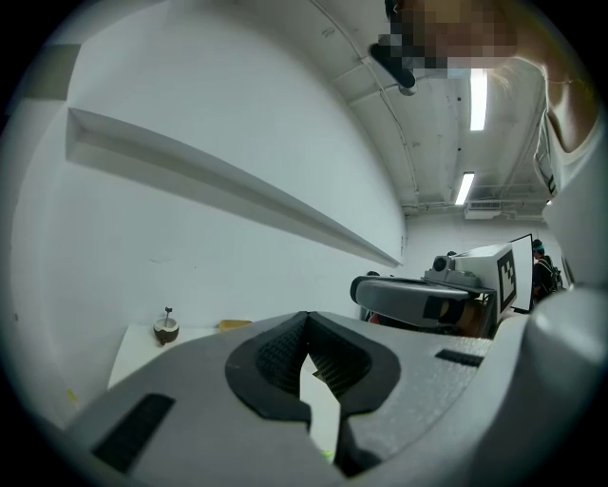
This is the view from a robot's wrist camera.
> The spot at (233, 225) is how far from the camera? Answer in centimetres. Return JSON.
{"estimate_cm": 65.7}
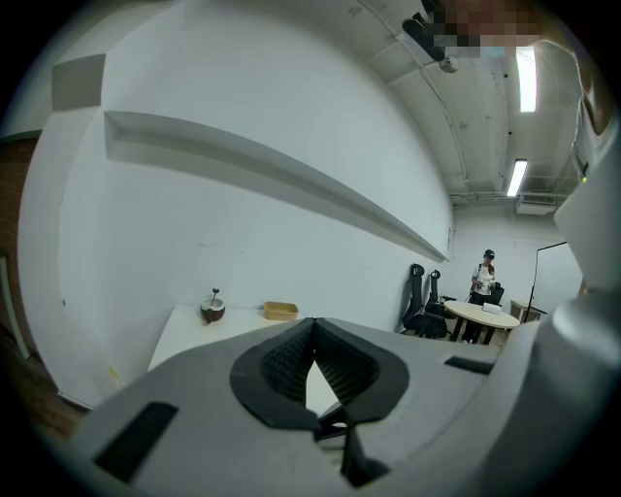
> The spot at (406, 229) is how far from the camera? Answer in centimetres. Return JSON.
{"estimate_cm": 132.6}
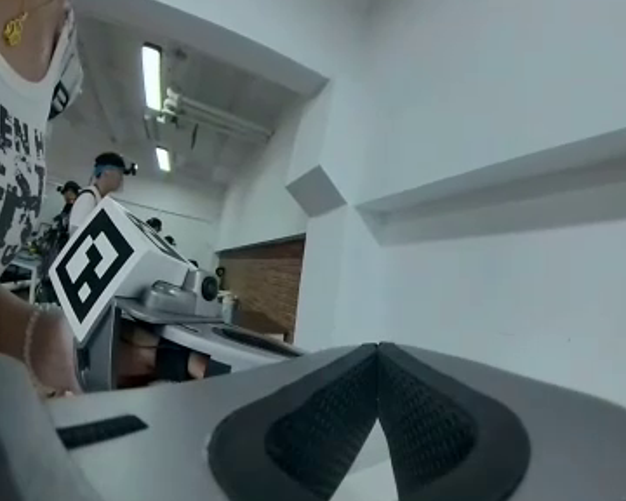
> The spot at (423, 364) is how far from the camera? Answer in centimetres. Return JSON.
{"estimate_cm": 9.0}
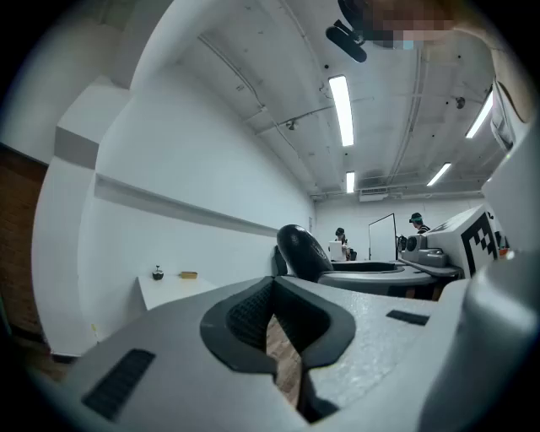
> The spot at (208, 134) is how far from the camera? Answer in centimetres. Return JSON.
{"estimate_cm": 128.7}
